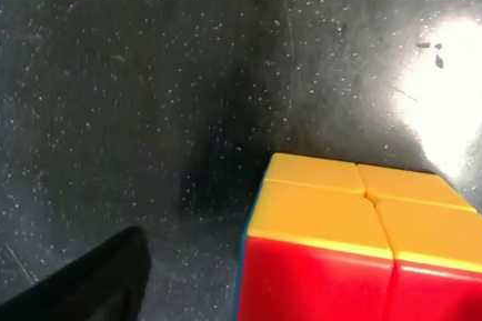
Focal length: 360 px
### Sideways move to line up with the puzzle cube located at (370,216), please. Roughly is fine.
right by 2 cm

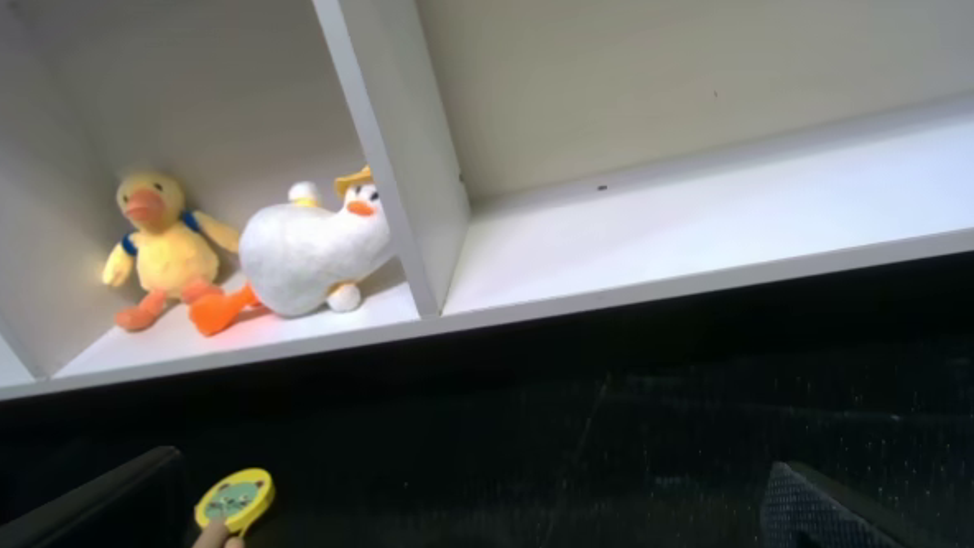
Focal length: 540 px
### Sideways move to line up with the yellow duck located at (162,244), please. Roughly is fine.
left by 24 cm

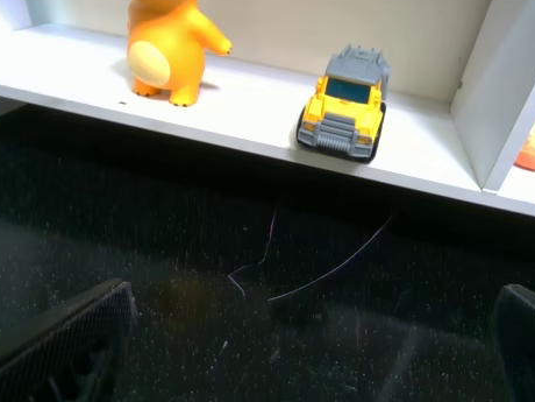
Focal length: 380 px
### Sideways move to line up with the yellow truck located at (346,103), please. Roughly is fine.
right by 3 cm

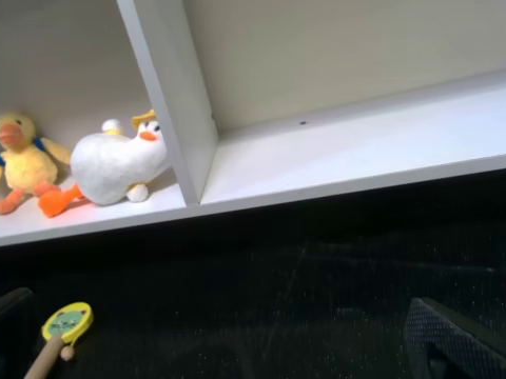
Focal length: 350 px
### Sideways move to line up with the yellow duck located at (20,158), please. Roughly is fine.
left by 24 cm

